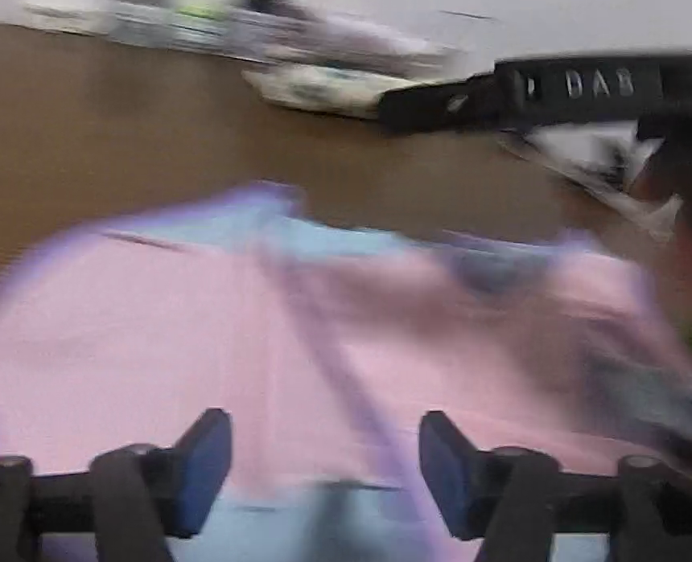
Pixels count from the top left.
**Question:** Camera-to-pixel (x=71, y=38) range in metres?
**Answer:** 0.608 m

**Question:** What depth does the camera see pixel (x=615, y=529) at in metres?
**Answer:** 0.079 m

**Question:** Tell me the distance between pixel (x=261, y=558) and pixel (x=2, y=124). I need it in metres.
**Answer:** 0.367 m

**Question:** How far is pixel (x=673, y=111) from me, looking through this camera in metres?
**Answer:** 0.182 m

